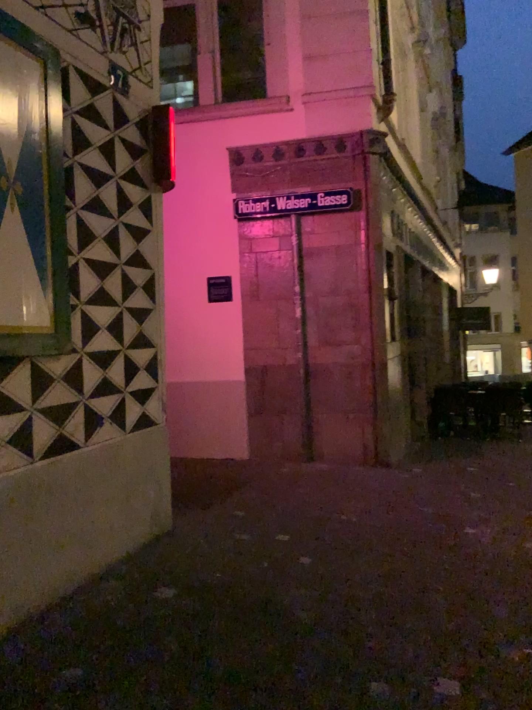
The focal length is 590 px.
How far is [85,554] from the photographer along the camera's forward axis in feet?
10.6

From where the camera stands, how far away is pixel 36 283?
112 inches

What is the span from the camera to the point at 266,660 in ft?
7.92

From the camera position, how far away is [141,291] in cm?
390

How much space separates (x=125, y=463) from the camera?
3.66 m

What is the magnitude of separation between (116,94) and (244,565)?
2.94 m

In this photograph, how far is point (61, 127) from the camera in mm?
3084

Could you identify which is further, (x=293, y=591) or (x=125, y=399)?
(x=125, y=399)

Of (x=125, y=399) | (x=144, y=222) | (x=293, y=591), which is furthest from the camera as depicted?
(x=144, y=222)

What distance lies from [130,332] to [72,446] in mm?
874

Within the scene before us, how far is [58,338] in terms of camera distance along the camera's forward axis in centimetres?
308

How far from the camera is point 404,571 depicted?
130 inches

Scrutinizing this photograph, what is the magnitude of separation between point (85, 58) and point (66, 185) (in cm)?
83

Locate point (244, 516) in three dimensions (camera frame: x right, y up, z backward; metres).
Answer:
(-0.16, -1.25, -4.37)

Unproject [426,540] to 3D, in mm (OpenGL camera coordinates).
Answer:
(1045, -1248, -3795)

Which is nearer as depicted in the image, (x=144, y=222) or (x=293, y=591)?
(x=293, y=591)

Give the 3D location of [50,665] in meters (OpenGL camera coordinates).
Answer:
(-0.88, -1.31, -2.42)

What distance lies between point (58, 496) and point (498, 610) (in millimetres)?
2252

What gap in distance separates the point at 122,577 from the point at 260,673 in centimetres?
121

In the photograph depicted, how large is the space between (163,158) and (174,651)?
10.2 feet

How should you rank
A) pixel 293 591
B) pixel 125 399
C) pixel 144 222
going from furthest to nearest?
1. pixel 144 222
2. pixel 125 399
3. pixel 293 591

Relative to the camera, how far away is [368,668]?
92.3 inches
